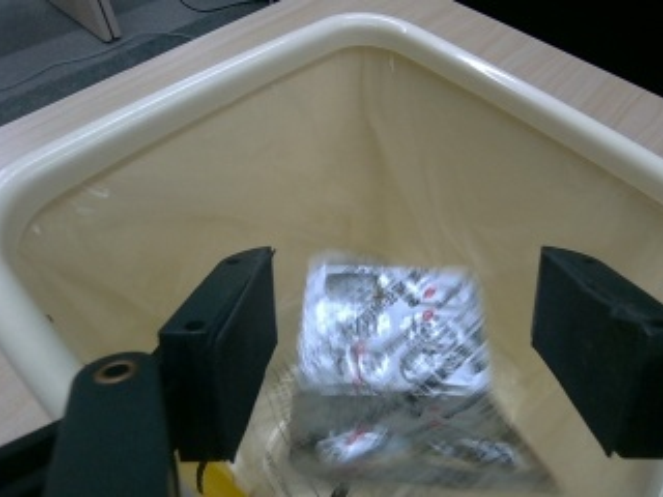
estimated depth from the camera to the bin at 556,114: 14.2 cm
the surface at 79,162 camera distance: 12.0 cm
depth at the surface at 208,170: 15.8 cm
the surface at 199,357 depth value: 6.8 cm
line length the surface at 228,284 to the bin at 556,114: 12.1 cm
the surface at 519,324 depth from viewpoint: 21.5 cm
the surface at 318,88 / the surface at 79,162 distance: 8.8 cm
